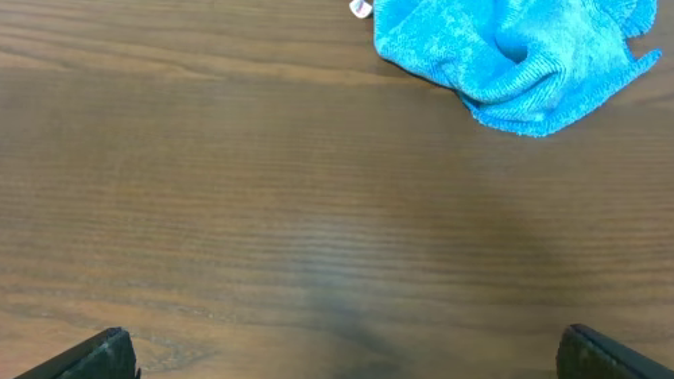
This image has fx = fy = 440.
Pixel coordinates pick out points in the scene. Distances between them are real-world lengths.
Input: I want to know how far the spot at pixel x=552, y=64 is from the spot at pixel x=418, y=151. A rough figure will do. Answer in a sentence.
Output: The distance is about 3 inches.
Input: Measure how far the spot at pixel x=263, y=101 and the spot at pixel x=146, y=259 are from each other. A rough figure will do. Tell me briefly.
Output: 5 inches or so.
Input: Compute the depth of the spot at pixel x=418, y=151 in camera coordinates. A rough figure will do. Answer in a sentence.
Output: That's 10 inches.
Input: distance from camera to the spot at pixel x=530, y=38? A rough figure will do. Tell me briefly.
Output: Close to 10 inches.
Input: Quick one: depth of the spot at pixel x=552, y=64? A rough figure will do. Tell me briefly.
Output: Roughly 9 inches from the viewpoint.
